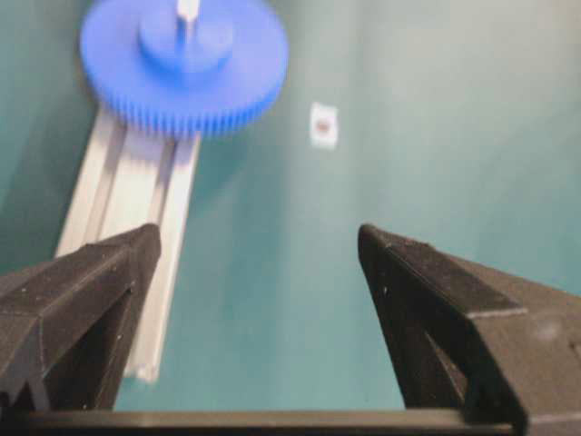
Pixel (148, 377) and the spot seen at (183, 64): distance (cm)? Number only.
17.7
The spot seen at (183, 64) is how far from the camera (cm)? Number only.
33.8
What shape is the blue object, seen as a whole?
A round disc
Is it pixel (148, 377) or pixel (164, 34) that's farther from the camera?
pixel (164, 34)
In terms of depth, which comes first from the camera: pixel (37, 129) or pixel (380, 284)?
pixel (380, 284)
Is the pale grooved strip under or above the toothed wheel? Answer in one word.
Under
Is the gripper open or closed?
Open
